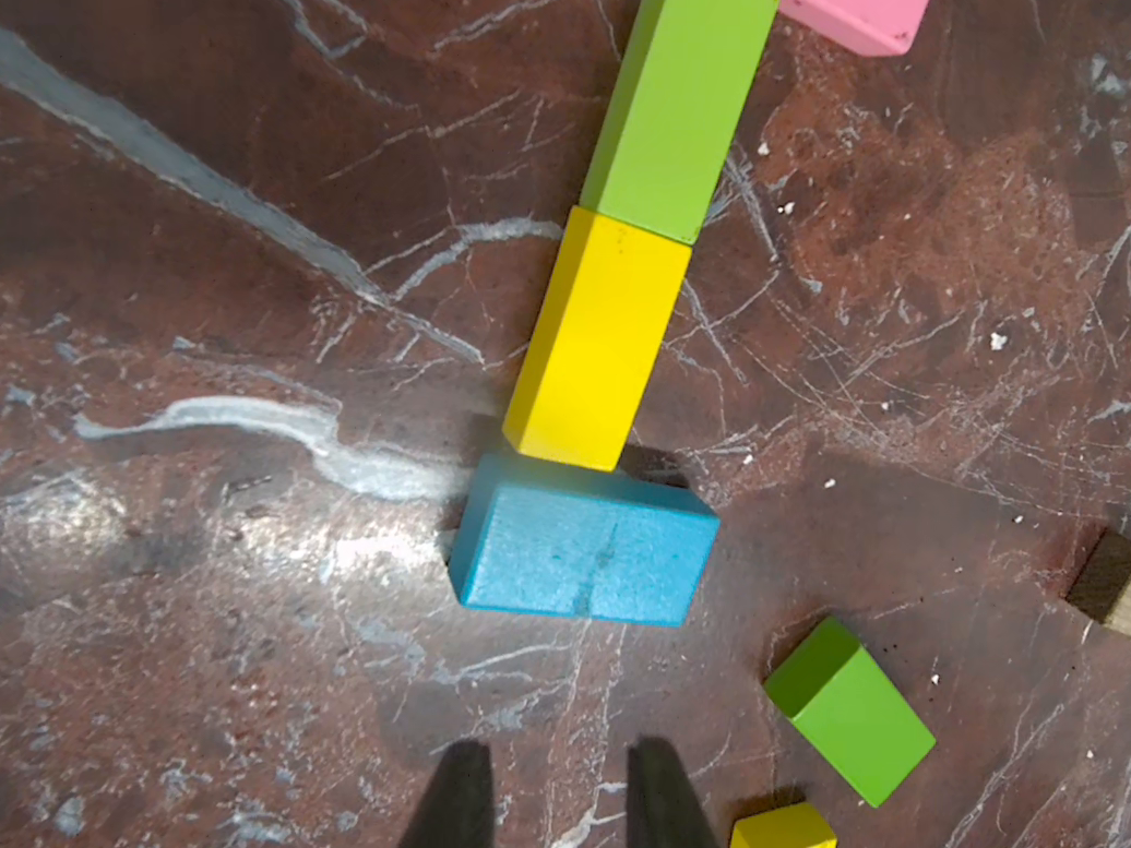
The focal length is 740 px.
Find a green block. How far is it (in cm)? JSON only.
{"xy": [700, 31], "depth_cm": 14.4}
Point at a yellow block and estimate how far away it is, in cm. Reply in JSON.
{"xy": [619, 267], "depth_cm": 15.2}
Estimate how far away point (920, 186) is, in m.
0.190
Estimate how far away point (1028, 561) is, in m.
0.252
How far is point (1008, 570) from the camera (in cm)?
24.9
